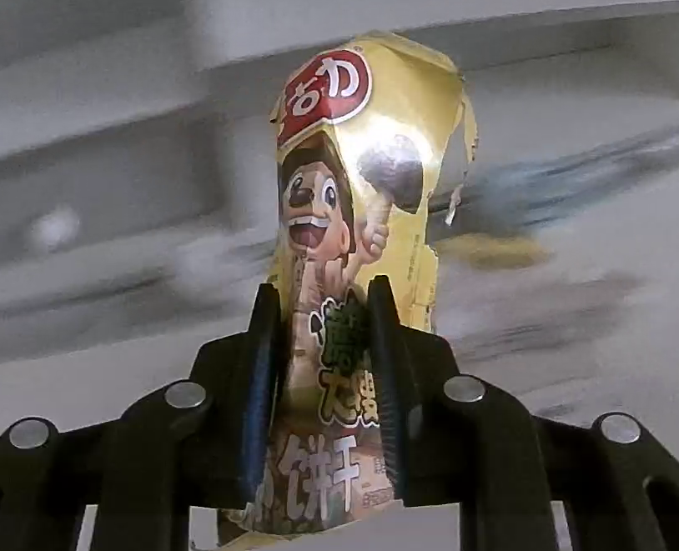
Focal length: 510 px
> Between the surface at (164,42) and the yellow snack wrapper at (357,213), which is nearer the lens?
Weighing the yellow snack wrapper at (357,213) against the surface at (164,42) for camera distance, the nearer is the yellow snack wrapper at (357,213).
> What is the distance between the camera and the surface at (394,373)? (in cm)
The surface at (394,373) appears at a camera distance of 8.9 centimeters.
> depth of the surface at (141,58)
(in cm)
The distance from the camera to the surface at (141,58) is 30.6 centimeters.
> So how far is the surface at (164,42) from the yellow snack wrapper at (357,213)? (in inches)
The segment joining the surface at (164,42) and the yellow snack wrapper at (357,213) has a length of 11.1 inches.
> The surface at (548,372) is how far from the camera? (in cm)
The z-distance from the camera to the surface at (548,372) is 25.9 centimeters.
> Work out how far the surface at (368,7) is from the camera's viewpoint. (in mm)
The surface at (368,7) appears at a camera distance of 285 millimeters.
